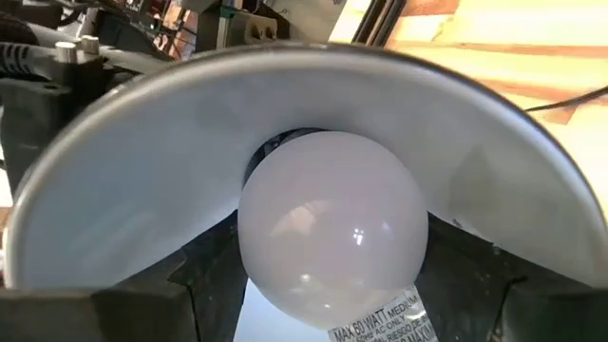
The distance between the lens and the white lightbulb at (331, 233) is 7.4 centimeters.
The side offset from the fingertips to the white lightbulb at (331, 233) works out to 0.4 centimeters left.
